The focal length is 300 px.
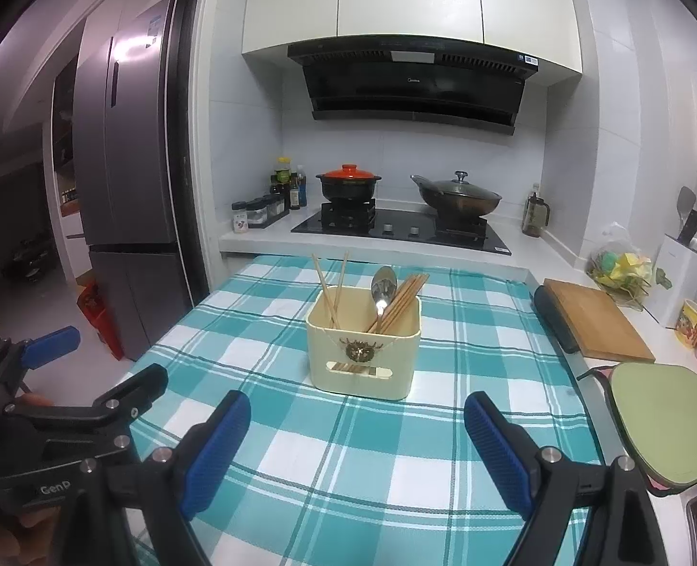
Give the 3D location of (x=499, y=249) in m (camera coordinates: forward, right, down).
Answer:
(0.879, 0.493, -0.119)

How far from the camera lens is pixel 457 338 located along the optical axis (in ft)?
1.84

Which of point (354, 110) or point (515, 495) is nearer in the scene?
point (515, 495)

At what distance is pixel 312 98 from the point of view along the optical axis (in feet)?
3.57

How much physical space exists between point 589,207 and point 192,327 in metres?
1.19

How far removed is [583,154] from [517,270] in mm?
528

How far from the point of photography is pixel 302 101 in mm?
1230

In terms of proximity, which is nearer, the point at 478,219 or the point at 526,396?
the point at 526,396

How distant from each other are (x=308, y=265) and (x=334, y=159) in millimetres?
704

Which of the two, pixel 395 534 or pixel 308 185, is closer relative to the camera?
pixel 395 534

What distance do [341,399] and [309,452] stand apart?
0.353ft

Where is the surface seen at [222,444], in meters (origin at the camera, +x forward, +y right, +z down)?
(0.088, -0.046, 0.057)

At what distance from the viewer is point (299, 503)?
0.27 m

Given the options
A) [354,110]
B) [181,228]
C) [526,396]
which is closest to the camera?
[526,396]

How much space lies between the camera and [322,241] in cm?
91.6

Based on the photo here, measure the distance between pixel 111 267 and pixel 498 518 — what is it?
66.69 inches

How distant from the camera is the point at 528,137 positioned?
1.05 metres

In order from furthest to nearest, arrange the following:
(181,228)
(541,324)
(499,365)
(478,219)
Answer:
1. (478,219)
2. (181,228)
3. (541,324)
4. (499,365)

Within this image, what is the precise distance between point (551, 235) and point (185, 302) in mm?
1523

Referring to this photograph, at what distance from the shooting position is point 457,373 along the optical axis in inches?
18.66

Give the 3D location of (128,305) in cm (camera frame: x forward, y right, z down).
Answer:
(122.5, -114.5, 8.8)

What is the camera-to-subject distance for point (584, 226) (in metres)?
0.74

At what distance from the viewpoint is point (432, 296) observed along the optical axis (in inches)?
28.23
